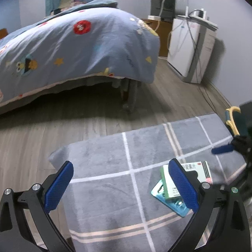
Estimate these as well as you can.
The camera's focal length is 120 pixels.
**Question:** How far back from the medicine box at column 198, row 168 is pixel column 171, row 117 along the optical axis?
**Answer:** around 43.2 cm

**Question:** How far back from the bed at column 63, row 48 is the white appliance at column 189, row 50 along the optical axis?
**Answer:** around 35.0 cm

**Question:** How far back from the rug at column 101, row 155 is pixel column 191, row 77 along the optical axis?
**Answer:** around 63.5 cm

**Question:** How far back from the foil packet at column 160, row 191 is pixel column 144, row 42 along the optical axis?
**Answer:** around 21.8 cm

